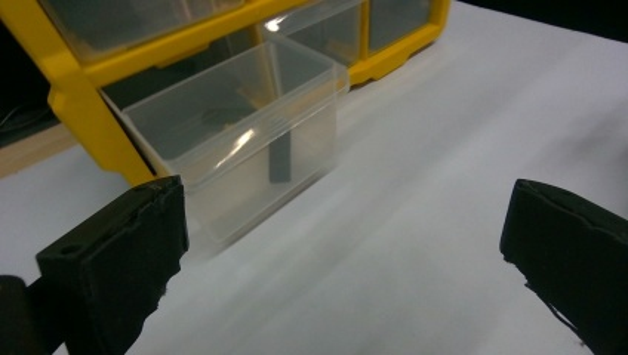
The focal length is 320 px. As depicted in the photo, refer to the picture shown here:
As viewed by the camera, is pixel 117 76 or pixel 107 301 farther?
pixel 117 76

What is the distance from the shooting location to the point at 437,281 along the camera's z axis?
0.676 feet

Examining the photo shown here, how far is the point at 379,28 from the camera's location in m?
0.34

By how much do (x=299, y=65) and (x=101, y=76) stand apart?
0.401ft

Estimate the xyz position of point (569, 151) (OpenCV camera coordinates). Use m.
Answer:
(0.217, -0.022, 0.271)

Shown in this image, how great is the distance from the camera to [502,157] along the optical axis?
0.27 m

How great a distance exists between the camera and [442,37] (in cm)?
41.6

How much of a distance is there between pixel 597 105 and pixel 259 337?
0.36m

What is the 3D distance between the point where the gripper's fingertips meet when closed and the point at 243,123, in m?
0.08

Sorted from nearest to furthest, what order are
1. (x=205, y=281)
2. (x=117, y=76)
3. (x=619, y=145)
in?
(x=117, y=76)
(x=205, y=281)
(x=619, y=145)

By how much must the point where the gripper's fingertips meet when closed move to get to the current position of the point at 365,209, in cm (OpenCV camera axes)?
(3.0, 1.7, 13.5)

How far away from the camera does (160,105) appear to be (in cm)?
21.1

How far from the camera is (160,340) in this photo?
193 millimetres

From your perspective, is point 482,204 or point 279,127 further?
point 482,204

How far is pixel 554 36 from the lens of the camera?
39.6 cm

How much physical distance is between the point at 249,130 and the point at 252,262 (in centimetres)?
10.2

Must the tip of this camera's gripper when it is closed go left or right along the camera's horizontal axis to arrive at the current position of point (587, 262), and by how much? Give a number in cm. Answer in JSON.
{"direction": "right", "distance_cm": 4.6}

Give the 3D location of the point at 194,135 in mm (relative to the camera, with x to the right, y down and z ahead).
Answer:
(-90, -32, 242)

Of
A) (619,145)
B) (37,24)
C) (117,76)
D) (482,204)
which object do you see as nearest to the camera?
(37,24)

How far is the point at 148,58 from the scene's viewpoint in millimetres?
200

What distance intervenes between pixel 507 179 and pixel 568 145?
0.07m

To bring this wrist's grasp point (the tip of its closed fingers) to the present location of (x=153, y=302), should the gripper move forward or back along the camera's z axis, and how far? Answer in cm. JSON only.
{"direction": "back", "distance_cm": 4.0}

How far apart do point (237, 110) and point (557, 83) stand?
32.8 cm

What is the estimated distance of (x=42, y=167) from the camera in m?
0.31

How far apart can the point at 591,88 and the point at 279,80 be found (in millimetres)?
318

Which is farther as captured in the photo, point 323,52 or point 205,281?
point 323,52

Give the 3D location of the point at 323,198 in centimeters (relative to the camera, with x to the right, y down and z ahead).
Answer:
(0.8, 1.7, 25.8)
